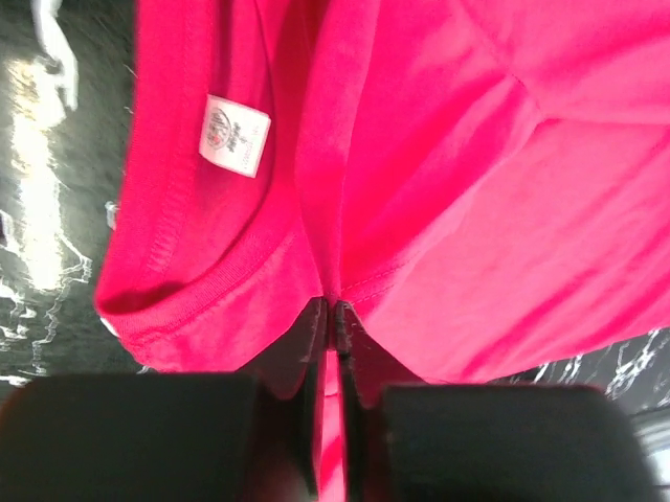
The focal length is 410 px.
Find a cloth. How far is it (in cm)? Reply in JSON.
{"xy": [462, 180], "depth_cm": 22.6}
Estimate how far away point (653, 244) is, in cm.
36.2
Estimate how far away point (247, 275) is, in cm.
21.4
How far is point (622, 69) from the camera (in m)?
0.241
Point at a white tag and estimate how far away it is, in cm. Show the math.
Location: (233, 136)
Edges: (223, 167), (240, 105)
Apparent size = √((240 - 223)² + (167 - 105)²) = 64 px
Physical size ≈ 2.6 cm
Distance = focal length · physical size / apparent size = 410 · 2.6 / 64 = 16.7 cm
